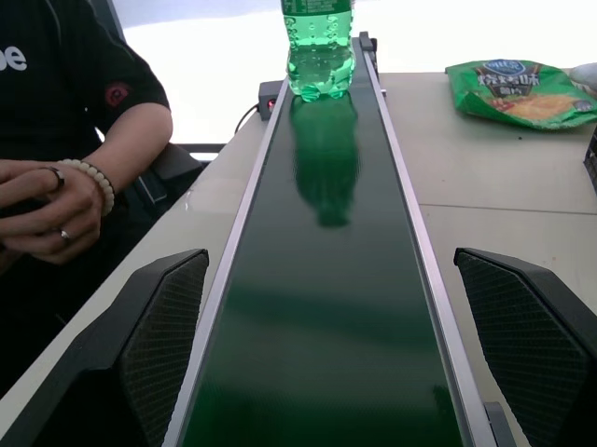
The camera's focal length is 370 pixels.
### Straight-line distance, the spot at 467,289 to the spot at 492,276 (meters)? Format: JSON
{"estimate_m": 0.015}

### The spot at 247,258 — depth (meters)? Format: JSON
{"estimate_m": 0.162}

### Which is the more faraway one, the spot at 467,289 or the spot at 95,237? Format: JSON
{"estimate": "spot at 95,237"}

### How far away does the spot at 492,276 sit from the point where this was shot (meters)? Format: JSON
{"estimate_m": 0.084}

